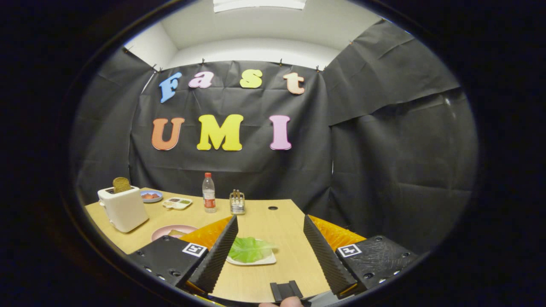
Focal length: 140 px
<question>Does the small metal rack near (237, 202) sit beyond the 1 metre mark from the camera? Return JSON.</question>
<answer>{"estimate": false}</answer>
<question>Is it more than 1 metre from the camera to the red cap near (208, 175)? Return JSON.</question>
<answer>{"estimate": false}</answer>
<question>Which one is more distant from the lens: the divided white dish near (177, 203) or the spot at (325, 142)? Return JSON.</question>
<answer>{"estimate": "spot at (325, 142)"}</answer>
<question>Please report the distance between the lens and the spot at (376, 79). [metres] Return JSON.</question>
<answer>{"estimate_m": 0.517}</answer>
<question>Compared with the spot at (353, 109), is the spot at (296, 60) farther from the camera? Return JSON.</question>
<answer>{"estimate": true}</answer>
<question>How far away does the spot at (303, 111) sit from the point where this was shot, in metres? Return JSON.</question>
<answer>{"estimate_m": 1.073}</answer>
<question>For this image, determine the depth of the spot at (207, 132). [metres] Return JSON.</question>
<answer>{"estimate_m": 0.952}</answer>
<question>Say the depth of the spot at (292, 161). [metres] Return JSON.</question>
<answer>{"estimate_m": 1.070}</answer>
